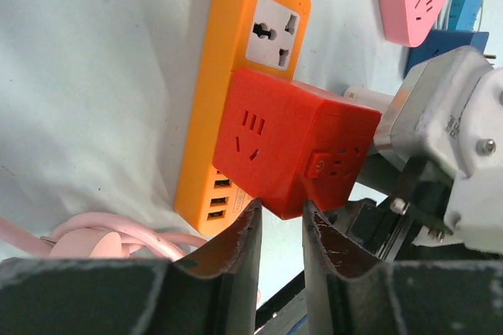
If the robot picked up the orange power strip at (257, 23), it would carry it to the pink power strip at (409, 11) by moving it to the right in the frame.
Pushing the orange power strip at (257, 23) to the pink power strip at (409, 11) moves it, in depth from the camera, farther
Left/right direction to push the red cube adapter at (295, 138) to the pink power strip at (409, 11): right.
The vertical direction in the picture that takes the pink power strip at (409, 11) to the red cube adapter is down.
